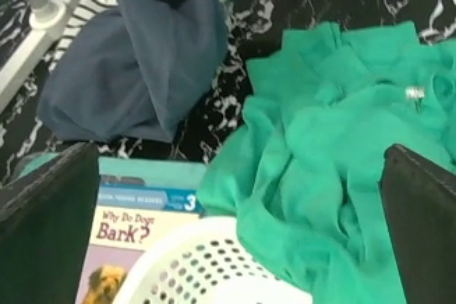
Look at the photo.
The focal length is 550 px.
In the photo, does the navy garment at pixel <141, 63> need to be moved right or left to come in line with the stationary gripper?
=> right
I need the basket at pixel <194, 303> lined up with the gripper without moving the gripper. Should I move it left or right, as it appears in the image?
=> right
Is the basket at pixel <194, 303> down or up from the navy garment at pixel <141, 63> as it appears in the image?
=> down
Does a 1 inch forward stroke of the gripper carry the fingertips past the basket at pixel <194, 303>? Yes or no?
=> no
